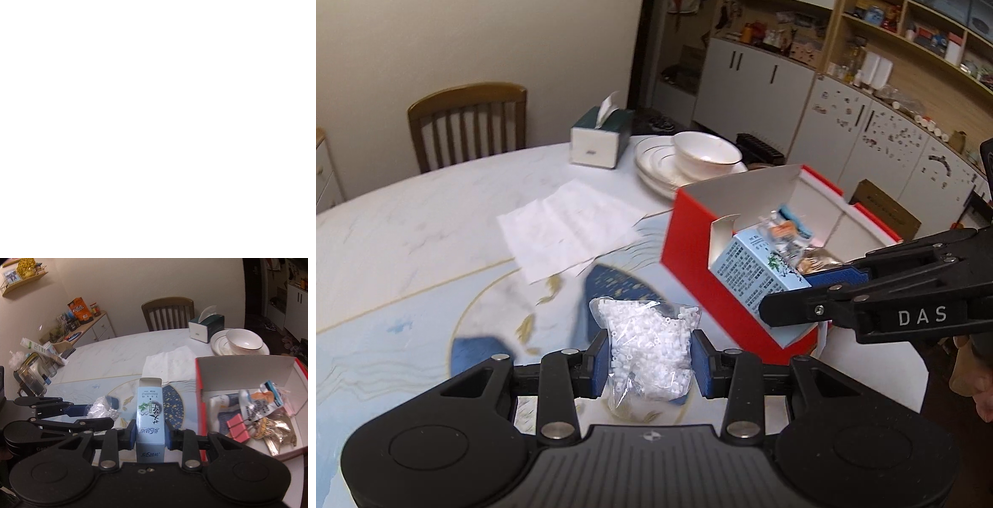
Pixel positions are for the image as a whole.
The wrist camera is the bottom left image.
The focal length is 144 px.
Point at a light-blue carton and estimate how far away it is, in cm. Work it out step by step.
Location: (150, 412)
Endpoints: (136, 420), (164, 420)
Span in the image = 164 − 136 = 28 px
Physical span ≈ 2.7 cm
Distance = focal length × physical span ÷ span in the image = 144 × 2.7 ÷ 28 = 13.9 cm
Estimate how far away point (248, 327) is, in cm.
185.9
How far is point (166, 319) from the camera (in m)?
1.184
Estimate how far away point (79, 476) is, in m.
0.044
